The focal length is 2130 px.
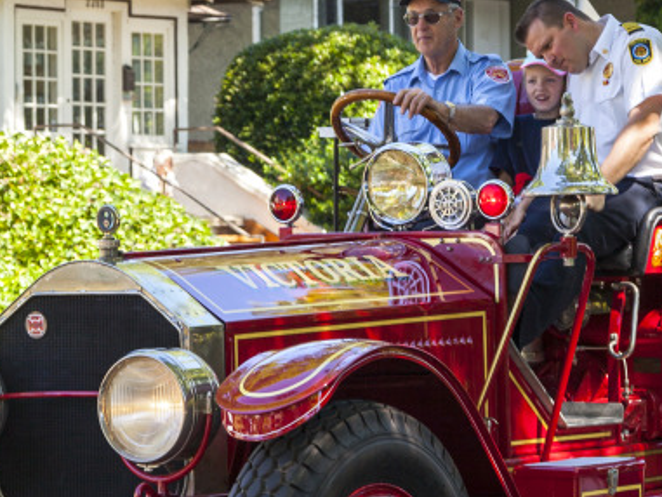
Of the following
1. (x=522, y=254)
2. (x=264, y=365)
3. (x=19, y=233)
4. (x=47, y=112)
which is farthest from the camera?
(x=47, y=112)

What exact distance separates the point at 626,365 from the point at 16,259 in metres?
9.53

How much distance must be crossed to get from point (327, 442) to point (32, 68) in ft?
68.8

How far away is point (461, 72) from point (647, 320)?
1.19 m

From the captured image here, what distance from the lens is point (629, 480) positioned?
6535 mm

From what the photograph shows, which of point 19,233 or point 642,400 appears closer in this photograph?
point 642,400

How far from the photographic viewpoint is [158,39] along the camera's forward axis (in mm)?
27921

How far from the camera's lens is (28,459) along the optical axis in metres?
6.26

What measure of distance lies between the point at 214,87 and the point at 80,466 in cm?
2634

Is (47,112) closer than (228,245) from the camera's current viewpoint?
No

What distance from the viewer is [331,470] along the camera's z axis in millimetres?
5571

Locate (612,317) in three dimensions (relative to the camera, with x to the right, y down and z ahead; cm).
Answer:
(96, 23, 721)

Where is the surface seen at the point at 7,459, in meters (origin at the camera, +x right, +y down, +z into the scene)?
(-0.95, 0.62, 6.29)

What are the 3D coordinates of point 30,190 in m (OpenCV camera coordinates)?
(-2.33, -0.45, 16.62)

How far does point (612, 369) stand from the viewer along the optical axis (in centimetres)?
728

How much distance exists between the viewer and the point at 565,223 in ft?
21.5

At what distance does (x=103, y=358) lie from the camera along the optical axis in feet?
20.0

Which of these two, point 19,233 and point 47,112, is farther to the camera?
point 47,112

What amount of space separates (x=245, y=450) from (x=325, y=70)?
74.4ft

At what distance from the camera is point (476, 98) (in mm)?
7716

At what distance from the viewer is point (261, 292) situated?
6.13m

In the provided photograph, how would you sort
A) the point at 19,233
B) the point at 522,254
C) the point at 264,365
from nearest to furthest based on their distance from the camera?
the point at 264,365, the point at 522,254, the point at 19,233

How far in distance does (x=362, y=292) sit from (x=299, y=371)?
0.77m
